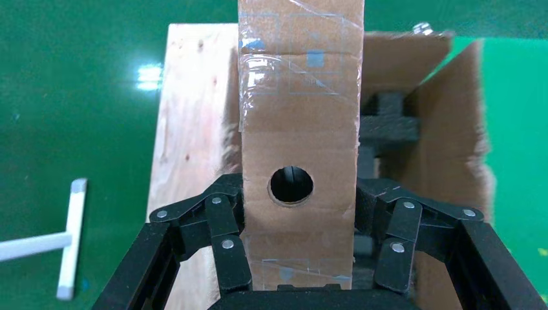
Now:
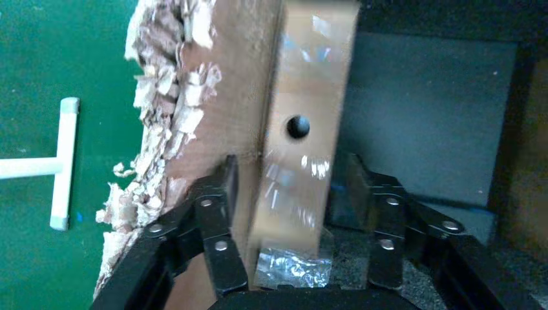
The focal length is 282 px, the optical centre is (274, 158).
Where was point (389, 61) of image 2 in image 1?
hidden
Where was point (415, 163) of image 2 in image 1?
hidden
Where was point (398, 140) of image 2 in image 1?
hidden
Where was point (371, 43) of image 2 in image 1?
hidden
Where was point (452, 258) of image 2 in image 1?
on the gripper
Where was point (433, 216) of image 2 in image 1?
on the gripper
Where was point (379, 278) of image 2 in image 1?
on the gripper
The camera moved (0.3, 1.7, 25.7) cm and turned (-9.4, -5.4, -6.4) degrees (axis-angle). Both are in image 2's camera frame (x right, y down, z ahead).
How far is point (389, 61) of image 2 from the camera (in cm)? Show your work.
In image 1: hidden, so can't triangulate
Depth by eye ≈ 31.0 cm
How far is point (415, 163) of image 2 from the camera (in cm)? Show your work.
In image 1: hidden, so can't triangulate
Depth by eye ≈ 31.4 cm
